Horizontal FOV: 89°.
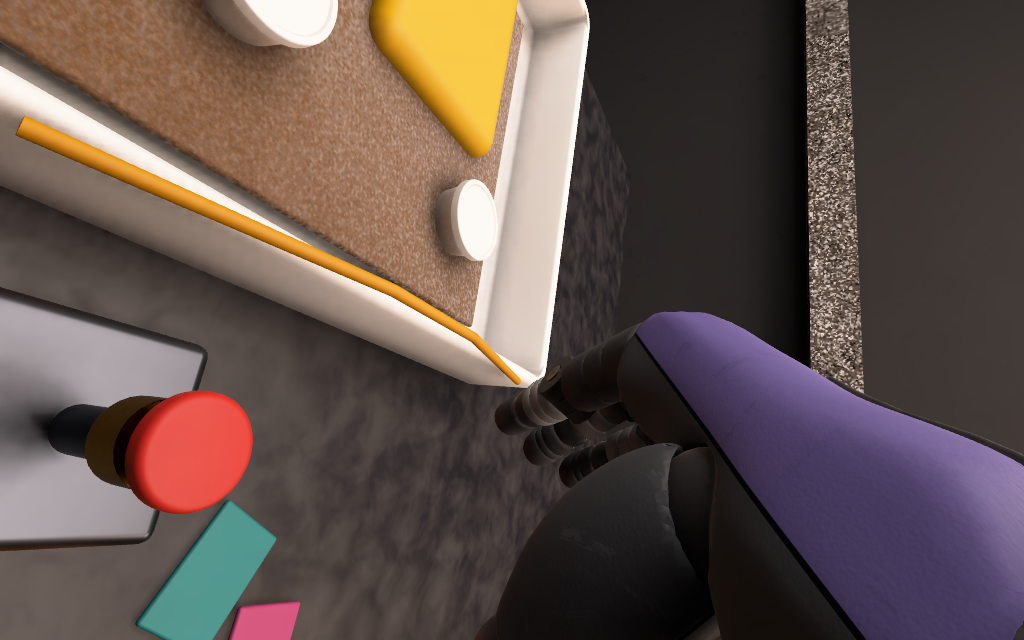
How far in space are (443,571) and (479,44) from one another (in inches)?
24.14

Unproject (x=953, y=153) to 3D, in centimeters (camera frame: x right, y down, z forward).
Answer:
(110.4, -41.6, 131.6)

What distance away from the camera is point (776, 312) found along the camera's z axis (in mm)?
1374

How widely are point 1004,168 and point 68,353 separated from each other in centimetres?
176.0

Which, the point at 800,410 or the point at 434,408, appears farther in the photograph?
the point at 434,408

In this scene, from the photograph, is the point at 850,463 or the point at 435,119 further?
the point at 435,119

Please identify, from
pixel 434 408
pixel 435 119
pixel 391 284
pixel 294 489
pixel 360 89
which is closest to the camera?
pixel 391 284

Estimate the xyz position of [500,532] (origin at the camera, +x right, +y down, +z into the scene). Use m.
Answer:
(-0.017, 0.307, 0.761)

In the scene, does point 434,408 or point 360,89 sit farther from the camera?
point 434,408

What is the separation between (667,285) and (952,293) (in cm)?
64.9

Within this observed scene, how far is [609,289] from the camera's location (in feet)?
4.141

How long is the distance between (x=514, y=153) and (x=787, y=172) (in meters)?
1.062

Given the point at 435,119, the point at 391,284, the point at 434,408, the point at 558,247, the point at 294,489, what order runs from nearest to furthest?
the point at 391,284 < the point at 294,489 < the point at 435,119 < the point at 434,408 < the point at 558,247

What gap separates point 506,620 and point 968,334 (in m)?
1.508

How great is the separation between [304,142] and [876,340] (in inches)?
53.27

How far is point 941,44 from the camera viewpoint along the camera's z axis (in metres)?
1.410

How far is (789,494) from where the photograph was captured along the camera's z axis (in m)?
0.062

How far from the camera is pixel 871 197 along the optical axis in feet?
4.476

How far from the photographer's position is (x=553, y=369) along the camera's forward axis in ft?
0.557

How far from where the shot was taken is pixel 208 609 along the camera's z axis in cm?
36.1

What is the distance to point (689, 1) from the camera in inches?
71.05

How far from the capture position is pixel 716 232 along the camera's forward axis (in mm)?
1510

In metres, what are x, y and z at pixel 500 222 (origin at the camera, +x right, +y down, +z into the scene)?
(-0.016, -0.136, 0.734)
